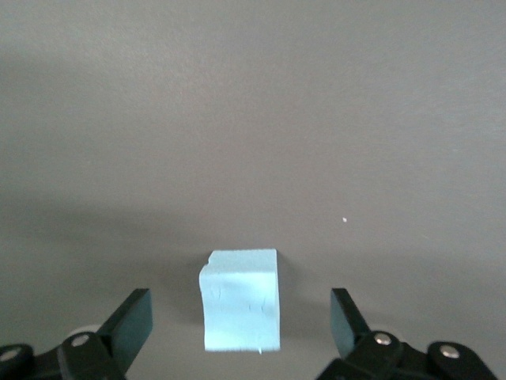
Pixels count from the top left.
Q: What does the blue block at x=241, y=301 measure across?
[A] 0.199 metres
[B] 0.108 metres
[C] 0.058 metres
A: C
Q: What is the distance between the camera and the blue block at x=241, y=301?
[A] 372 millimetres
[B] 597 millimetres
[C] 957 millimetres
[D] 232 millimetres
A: D
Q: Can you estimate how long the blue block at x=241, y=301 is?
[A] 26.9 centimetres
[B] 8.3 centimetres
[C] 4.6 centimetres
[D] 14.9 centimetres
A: B
